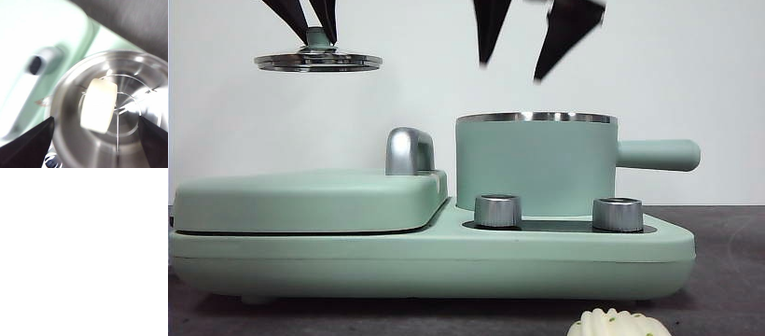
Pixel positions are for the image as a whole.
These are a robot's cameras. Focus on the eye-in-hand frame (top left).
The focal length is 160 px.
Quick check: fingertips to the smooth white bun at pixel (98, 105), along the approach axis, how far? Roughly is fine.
51 millimeters.
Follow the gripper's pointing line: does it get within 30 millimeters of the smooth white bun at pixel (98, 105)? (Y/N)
Y.
